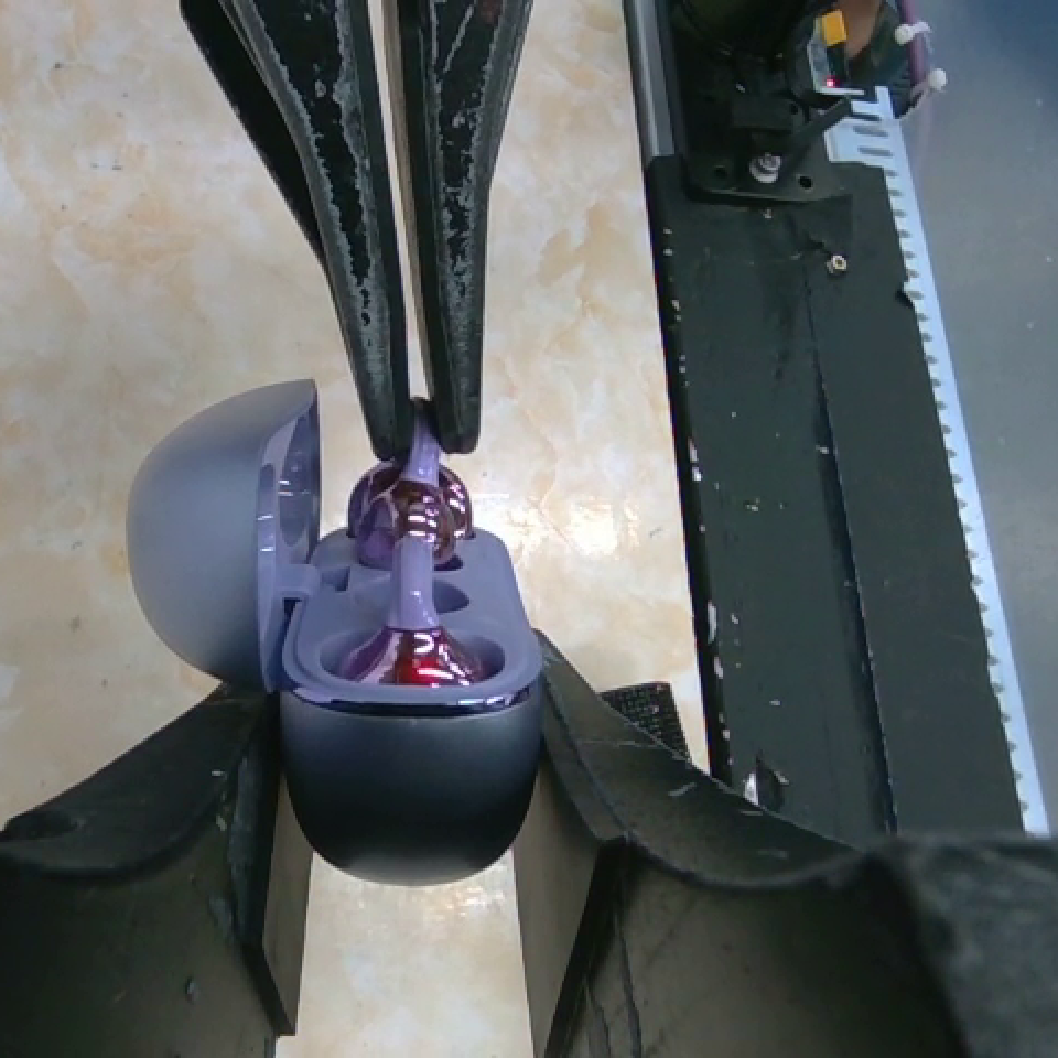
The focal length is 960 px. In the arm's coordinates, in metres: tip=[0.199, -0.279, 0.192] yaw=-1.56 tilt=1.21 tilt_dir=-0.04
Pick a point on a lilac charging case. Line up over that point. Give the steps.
Lilac charging case: at (411, 759)
Spot straight below the gripper: (410, 652)
Error right in the picture ≈ -0.008 m
Error up in the picture ≈ -0.023 m
Picture right, in the arm's axes = (cos(yaw), sin(yaw)) = (cos(-1.56), sin(-1.56)) = (0.011, -1.000)
Picture up, in the arm's axes = (-sin(yaw), cos(yaw)) = (1.000, 0.011)
Move = error right * picture right + error up * picture up = -0.008 * (0.011, -1.000) + (-0.023) * (1.000, 0.011) = (-0.023, 0.008) m
New position = tip + move = (0.199, -0.279) + (-0.023, 0.008) = (0.176, -0.271) m
Distance to move = sqrt((-0.023)^2 + 0.008^2) = 0.024 m
Already lined up (within 0.02 m)? 0.024 >= 0.02, so no
